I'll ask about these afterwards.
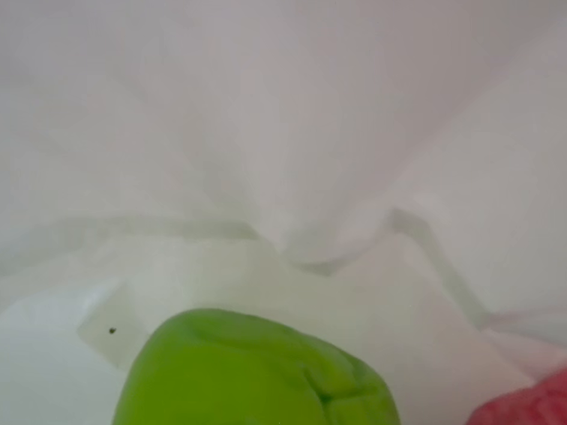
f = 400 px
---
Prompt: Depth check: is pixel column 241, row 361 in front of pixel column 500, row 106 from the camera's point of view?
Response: yes

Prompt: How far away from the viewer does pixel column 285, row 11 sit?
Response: 202 mm

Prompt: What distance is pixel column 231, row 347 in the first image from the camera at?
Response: 93 mm

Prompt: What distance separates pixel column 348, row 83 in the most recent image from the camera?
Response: 202 mm

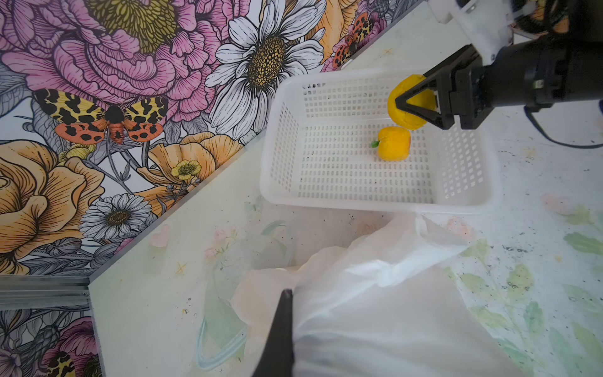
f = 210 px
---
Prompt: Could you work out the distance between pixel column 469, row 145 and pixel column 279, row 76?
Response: 389 mm

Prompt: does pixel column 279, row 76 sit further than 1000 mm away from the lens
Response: no

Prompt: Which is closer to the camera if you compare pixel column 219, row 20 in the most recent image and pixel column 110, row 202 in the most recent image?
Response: pixel column 219, row 20 in the most recent image

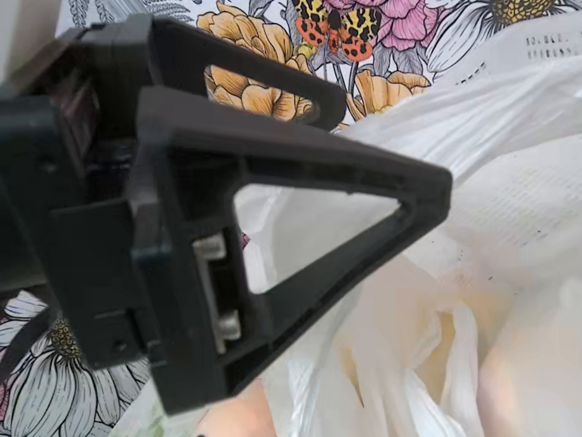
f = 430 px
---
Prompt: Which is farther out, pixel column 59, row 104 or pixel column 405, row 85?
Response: pixel column 405, row 85

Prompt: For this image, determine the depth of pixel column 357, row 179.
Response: 107 mm

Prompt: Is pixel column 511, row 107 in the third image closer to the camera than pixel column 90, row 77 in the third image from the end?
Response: yes

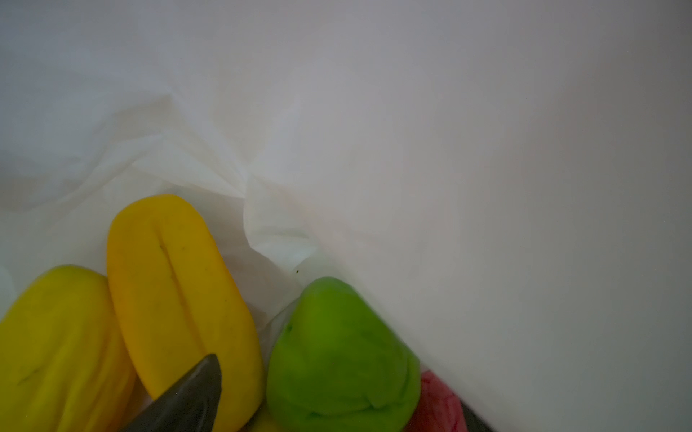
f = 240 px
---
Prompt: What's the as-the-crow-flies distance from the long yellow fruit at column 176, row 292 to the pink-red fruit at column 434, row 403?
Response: 137 mm

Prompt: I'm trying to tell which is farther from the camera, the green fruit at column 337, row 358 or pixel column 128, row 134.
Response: pixel column 128, row 134

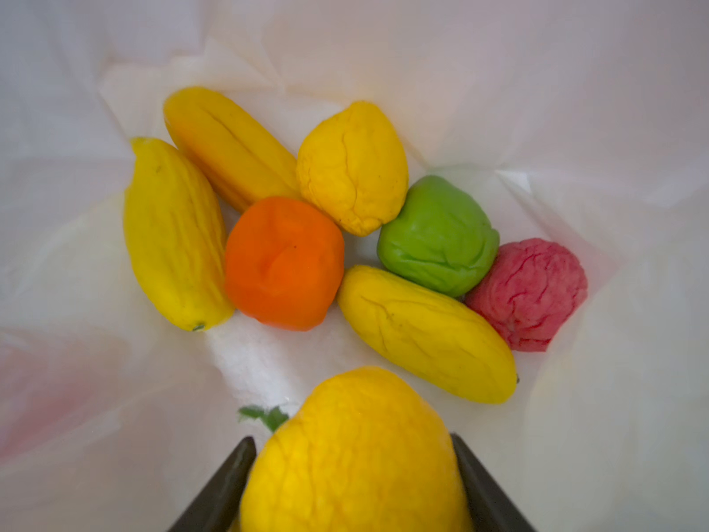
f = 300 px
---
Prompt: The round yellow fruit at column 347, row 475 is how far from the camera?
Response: 62 mm

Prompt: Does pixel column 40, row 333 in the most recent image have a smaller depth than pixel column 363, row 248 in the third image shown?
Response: no

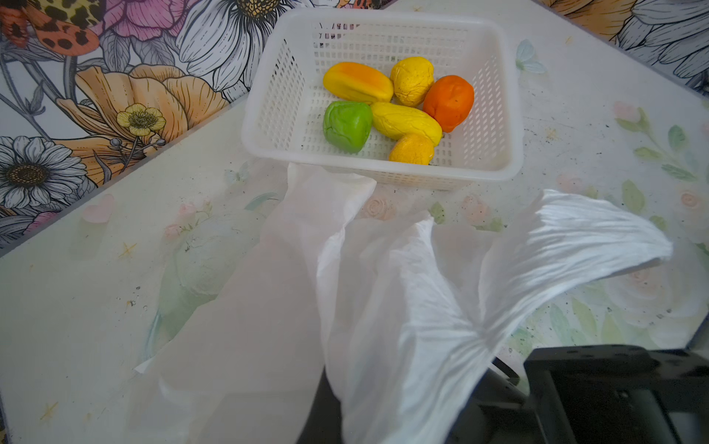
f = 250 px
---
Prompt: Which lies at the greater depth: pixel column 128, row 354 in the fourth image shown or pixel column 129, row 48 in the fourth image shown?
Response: pixel column 129, row 48 in the fourth image shown

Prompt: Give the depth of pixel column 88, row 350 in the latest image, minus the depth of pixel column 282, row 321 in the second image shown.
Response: 269 mm

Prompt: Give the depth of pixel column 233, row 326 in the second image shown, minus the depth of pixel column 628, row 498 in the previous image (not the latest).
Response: 202 mm

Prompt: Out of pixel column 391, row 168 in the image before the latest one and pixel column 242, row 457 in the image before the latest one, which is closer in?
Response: pixel column 242, row 457 in the image before the latest one

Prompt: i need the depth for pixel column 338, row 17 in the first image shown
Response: 202 mm

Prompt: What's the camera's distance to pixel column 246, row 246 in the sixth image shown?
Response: 381 mm

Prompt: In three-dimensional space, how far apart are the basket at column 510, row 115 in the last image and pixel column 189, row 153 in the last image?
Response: 505 mm

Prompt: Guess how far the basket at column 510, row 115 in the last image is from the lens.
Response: 314 mm

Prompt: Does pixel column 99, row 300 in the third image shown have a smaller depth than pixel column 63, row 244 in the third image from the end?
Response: yes

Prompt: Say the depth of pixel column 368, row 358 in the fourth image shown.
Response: 107 mm

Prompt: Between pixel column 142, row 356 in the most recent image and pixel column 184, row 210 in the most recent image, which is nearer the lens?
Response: pixel column 142, row 356 in the most recent image

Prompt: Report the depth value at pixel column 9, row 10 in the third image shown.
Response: 107 mm

